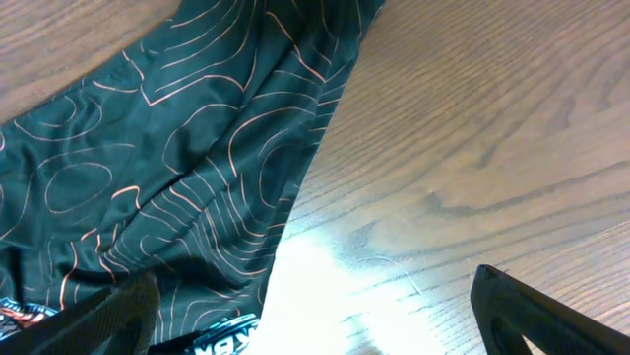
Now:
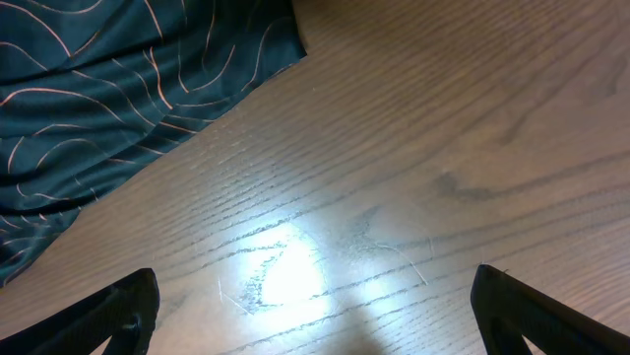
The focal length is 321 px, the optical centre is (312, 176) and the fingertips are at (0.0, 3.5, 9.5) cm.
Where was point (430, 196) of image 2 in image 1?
[419, 213]
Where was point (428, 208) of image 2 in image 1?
[418, 223]
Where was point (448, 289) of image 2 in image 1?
[440, 299]
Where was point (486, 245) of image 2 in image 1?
[471, 257]
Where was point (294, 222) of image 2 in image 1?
[304, 235]
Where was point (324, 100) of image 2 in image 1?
[328, 133]
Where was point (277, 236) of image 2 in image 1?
[290, 247]
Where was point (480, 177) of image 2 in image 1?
[461, 196]
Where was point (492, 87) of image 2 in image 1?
[465, 122]
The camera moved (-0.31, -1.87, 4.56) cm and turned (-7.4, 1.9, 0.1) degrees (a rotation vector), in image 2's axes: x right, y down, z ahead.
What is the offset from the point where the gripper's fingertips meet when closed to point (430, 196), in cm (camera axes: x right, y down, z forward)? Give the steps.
In image 1: (419, 213)
Lens distortion: small
Corrected for the turn = (419, 213) rotated by (7.4, -1.9, -0.1) degrees = (407, 171)
Disparity in y = 171 - 196 = -25 px
Pixels from centre = 171 - 176 = -5 px
Depth = (focal length × move down - pixels from centre × move ahead) / disparity = (321 × (-1.87) - (-5) × 4.56) / (-25) = (-600.27 - (-22.8)) / (-25) = -577.47 / (-25) = 23.1 cm
Right of the camera = (x - centre x) × depth / focal length = (430 - 312) × 23.1 / 321 = 8.5 cm
Down from the camera = (y - centre y) × depth / focal length = (196 - 176) × 23.1 / 321 = 1.4 cm
From the fingertips = (right, down, depth) - fingertips = (8.5, 1.4, 23.1) - (0.0, 3.5, 9.5) = (8.5, -2.1, 13.6) cm
Between the fingers? no
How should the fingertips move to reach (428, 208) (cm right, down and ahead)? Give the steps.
In image 1: (418, 223)
Lens distortion: small
Corrected for the turn = (418, 223) rotated by (7.4, -1.9, -0.1) degrees = (405, 181)
Disparity in y = 181 - 208 = -27 px
Pixels from centre = 181 - 176 = 5 px
Depth = (focal length × move down - pixels from centre × move ahead) / disparity = (321 × (-1.87) - 5 × 4.56) / (-27) = (-600.27 - 22.8) / (-27) = -623.07 / (-27) = 23.1 cm
Right of the camera = (x - centre x) × depth / focal length = (428 - 312) × 23.1 / 321 = 8.3 cm
Down from the camera = (y - centre y) × depth / focal length = (208 - 176) × 23.1 / 321 = 2.3 cm
From the fingertips = (right, down, depth) - fingertips = (8.3, 2.3, 23.1) - (0.0, 3.5, 9.5) = (8.3, -1.2, 13.6) cm
Between the fingers? no
